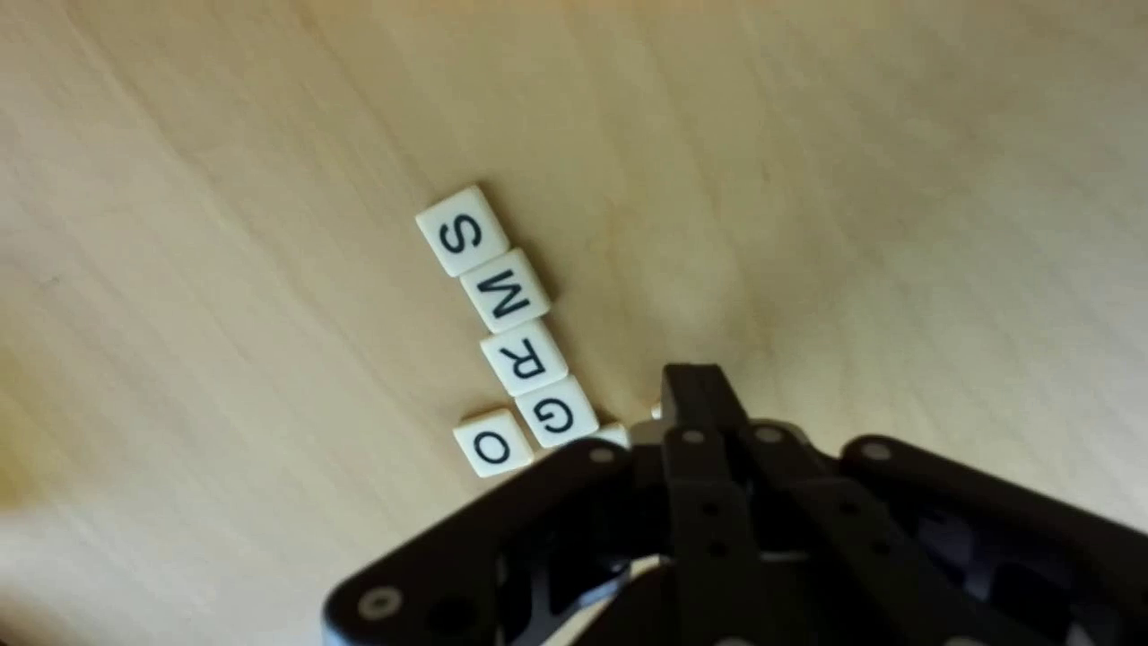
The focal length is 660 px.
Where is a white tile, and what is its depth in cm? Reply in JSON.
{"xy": [460, 225], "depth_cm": 16.5}
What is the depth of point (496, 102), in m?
0.15
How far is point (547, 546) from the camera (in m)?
0.10
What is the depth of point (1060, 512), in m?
0.10
